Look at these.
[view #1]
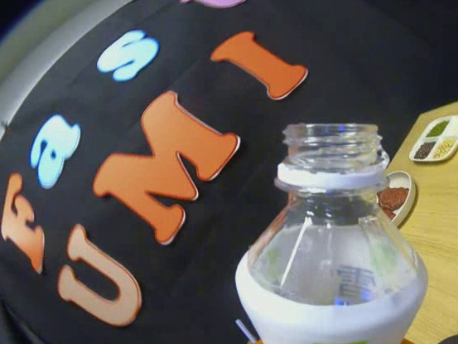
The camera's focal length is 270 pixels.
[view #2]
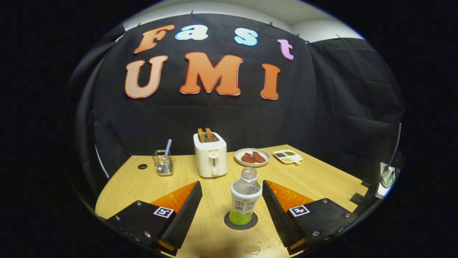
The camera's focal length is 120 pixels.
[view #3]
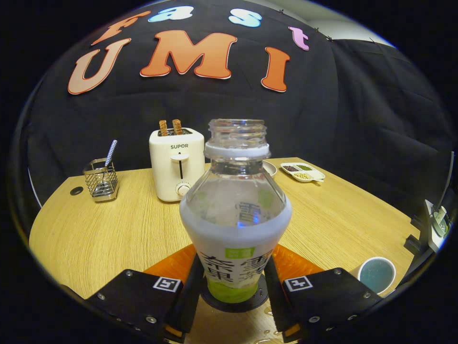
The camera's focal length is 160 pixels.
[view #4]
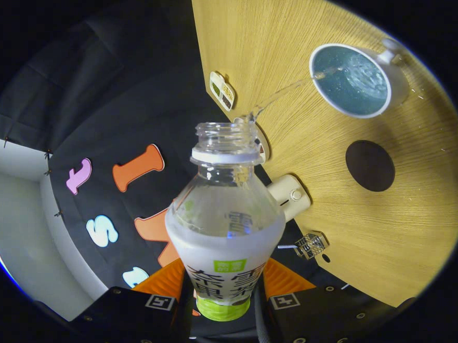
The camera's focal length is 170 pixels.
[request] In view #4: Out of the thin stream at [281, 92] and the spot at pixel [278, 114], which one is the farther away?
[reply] The spot at pixel [278, 114].
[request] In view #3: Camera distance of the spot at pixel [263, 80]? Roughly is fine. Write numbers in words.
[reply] Five hundred eighty-five millimetres.
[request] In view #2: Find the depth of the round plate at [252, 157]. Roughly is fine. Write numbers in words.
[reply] Six hundred nineteen millimetres.
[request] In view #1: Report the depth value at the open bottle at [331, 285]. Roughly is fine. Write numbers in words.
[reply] Sixty millimetres.
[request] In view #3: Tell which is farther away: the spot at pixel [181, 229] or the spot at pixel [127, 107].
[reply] The spot at pixel [127, 107].
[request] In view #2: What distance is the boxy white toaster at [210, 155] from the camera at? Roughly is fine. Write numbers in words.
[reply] Four hundred nineteen millimetres.
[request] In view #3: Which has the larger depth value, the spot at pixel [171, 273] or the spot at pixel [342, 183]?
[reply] The spot at pixel [342, 183].
